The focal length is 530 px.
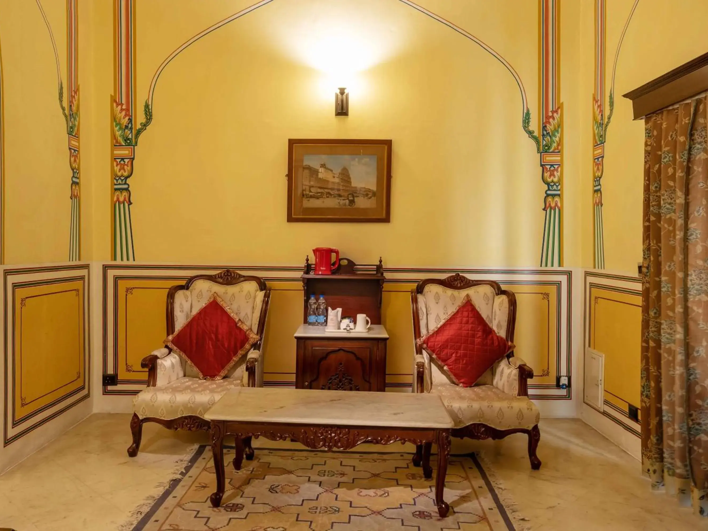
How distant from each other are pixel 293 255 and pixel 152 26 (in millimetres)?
2371

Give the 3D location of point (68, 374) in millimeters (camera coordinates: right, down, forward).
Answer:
(-2317, 884, 4255)

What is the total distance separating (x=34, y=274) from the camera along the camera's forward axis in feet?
12.4

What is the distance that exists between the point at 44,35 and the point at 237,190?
1826mm

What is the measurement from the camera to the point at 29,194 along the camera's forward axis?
371 cm

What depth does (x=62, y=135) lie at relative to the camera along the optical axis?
13.5ft

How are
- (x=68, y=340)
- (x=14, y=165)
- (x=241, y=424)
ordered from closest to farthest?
(x=241, y=424) < (x=14, y=165) < (x=68, y=340)

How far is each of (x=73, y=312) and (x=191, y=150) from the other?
1692mm

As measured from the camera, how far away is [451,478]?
344 cm

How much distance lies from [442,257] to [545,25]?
2.22 metres

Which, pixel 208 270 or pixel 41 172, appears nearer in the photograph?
pixel 41 172

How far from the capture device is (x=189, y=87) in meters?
4.65

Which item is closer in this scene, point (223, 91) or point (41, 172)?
point (41, 172)

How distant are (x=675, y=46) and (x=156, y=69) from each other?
398cm

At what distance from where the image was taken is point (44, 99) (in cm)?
390

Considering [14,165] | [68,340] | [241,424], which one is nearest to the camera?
[241,424]

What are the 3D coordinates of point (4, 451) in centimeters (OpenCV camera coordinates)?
(-229, 122, 343)

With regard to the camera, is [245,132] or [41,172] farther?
[245,132]

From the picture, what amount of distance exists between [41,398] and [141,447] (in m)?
0.83

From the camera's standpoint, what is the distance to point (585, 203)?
15.3ft

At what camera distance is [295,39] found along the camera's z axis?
469 centimetres

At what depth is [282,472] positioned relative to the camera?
3.45 m

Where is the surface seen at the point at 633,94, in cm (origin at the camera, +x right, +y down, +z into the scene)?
(188, -115, 363)
